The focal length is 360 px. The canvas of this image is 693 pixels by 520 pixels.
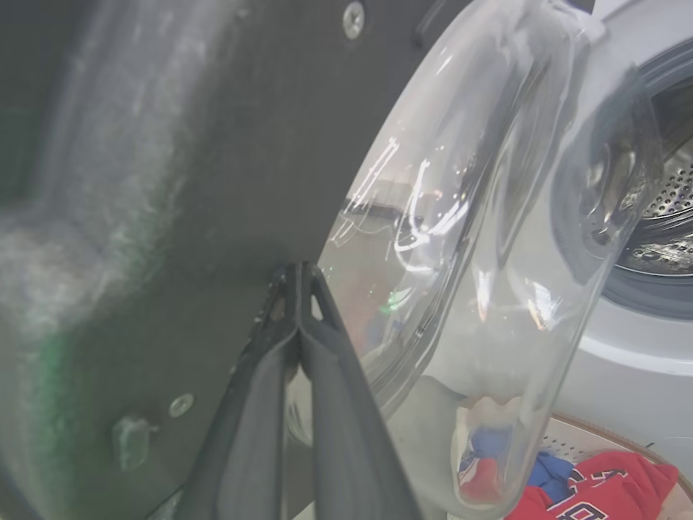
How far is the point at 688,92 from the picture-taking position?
1.172ft

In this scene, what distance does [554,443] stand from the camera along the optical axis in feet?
1.836

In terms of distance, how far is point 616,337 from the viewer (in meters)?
0.520

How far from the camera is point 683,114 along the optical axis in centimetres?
37.0

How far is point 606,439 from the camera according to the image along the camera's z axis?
20.77 inches

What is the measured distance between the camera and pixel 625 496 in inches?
17.81

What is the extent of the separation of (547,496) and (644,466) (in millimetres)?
143

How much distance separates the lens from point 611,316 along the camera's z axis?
509 millimetres

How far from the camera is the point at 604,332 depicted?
523 mm

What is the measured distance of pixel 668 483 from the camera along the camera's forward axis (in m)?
0.484

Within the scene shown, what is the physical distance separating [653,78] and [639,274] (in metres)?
0.249

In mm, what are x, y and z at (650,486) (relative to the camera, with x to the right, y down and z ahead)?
(399, 297, 481)

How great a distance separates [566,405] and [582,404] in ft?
0.077

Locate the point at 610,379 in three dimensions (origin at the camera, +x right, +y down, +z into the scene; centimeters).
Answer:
(38.1, 17.3, 53.9)

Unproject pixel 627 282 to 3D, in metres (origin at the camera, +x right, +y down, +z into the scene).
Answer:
(0.371, 0.029, 0.492)

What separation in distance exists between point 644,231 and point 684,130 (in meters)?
0.132
